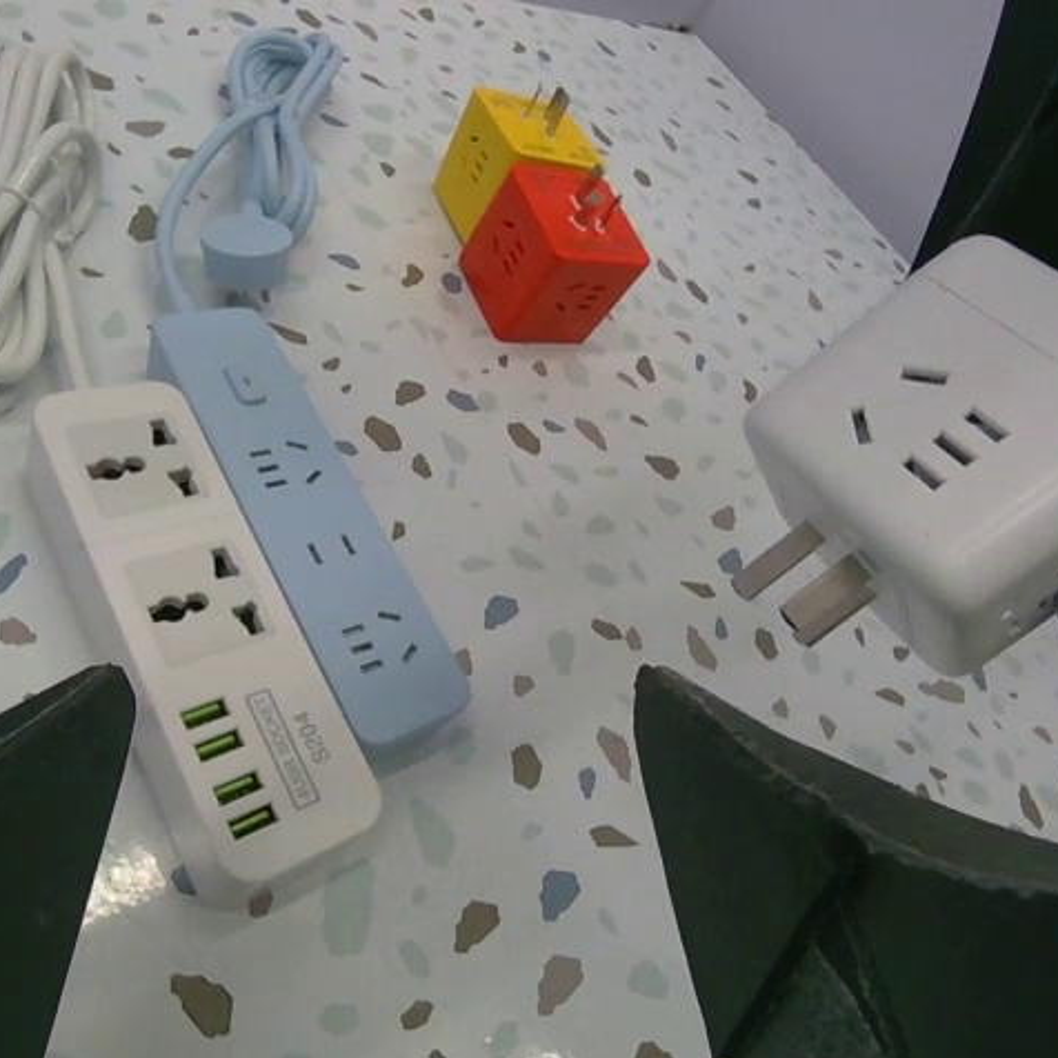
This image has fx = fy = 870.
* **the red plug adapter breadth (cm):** 8
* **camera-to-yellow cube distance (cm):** 42
